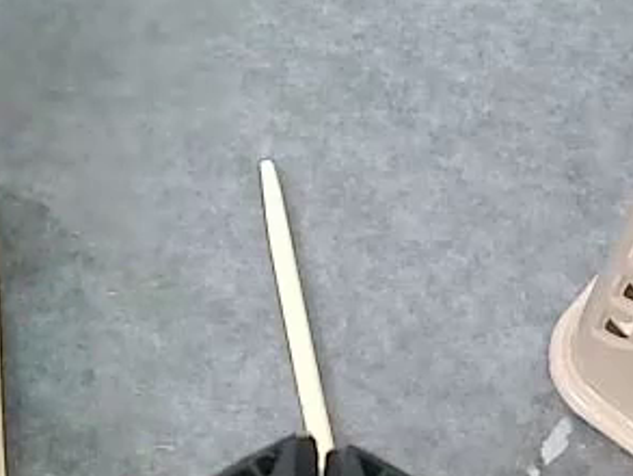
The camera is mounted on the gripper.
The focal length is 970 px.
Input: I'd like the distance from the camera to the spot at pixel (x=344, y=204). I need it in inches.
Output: 10.3 in or so.
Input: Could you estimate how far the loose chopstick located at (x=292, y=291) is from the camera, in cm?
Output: Somewhere near 24.5 cm.
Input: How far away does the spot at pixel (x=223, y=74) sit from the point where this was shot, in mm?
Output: It's roughly 286 mm from the lens.
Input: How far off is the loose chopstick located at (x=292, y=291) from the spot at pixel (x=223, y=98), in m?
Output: Just about 0.067 m.
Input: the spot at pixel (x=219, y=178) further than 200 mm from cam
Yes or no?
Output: yes
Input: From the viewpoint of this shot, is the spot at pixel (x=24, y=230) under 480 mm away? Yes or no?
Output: yes
